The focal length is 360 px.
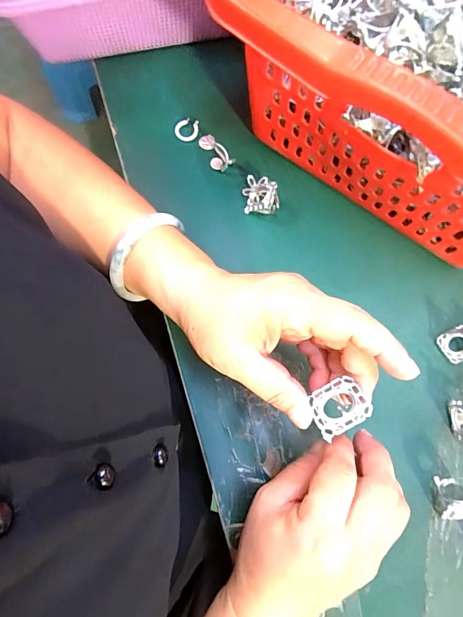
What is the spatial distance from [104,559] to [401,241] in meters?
0.31

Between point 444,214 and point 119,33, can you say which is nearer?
point 444,214

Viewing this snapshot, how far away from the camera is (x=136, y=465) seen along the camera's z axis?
18.1 cm

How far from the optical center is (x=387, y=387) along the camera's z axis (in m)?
0.30

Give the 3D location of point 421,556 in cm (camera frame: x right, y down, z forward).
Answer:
(14.0, 18.3, 26.4)

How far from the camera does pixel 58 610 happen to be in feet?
0.42

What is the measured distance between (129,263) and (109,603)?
0.17 metres

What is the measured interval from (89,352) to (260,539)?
0.14 meters

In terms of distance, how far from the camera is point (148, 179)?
0.35 m

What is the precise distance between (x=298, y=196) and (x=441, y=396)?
21.3 centimetres

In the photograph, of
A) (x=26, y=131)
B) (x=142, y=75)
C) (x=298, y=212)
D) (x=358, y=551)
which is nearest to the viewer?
(x=358, y=551)

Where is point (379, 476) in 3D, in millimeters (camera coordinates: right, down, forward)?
(86, 98, 210)

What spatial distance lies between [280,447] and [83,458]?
0.17 meters

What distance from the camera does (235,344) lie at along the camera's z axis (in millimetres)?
202

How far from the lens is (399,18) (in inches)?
8.59

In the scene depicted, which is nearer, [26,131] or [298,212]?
[26,131]

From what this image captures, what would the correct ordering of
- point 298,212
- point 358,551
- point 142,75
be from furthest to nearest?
point 142,75
point 298,212
point 358,551

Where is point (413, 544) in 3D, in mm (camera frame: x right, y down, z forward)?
(134, 175, 266)

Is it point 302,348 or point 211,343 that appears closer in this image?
point 211,343

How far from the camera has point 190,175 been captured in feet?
1.13

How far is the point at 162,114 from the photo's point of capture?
361mm

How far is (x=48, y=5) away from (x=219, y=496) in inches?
16.01

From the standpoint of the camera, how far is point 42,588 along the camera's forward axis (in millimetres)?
126
